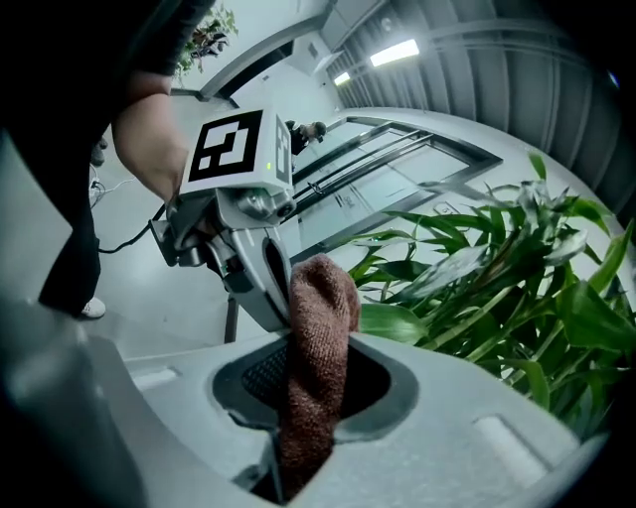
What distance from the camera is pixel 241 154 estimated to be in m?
0.075

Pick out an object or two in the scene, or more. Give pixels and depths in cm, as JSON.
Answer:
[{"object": "cloth", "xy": [318, 328], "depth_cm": 7.4}]

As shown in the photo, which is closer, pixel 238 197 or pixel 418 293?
pixel 238 197

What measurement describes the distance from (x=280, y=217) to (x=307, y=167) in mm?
2359

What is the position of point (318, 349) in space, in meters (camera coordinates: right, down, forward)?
(0.000, 0.048, 0.067)

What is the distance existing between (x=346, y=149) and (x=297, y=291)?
8.209 ft

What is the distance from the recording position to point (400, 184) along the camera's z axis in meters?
1.100

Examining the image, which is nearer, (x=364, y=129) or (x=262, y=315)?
(x=262, y=315)

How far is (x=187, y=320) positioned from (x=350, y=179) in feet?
6.373

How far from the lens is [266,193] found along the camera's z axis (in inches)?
4.76

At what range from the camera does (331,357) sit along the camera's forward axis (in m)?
0.067

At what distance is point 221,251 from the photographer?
10.2 cm

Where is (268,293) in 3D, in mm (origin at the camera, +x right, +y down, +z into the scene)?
(-39, 30, 110)

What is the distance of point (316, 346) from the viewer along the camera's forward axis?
6.8 cm

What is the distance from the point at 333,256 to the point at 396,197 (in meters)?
0.673

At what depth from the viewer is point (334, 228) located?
1.199 metres

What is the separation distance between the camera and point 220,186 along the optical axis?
0.075 metres

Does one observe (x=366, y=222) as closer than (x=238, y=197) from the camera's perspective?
No
